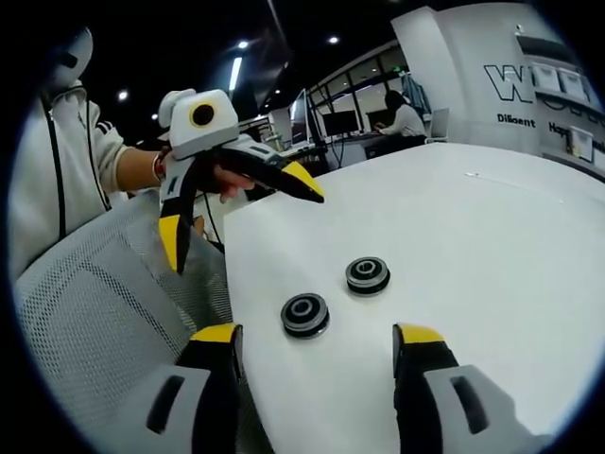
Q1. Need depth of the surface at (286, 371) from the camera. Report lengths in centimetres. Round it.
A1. Around 13 cm.

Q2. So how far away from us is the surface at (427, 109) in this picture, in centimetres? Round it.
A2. About 180 cm from the camera.

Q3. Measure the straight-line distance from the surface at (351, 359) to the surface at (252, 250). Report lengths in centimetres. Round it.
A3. It comes to 26 cm.

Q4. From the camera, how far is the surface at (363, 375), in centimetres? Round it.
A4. Approximately 11 cm.

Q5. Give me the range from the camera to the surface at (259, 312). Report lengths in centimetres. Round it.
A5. I'd estimate 20 cm.

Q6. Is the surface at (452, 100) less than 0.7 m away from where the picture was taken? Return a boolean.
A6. False

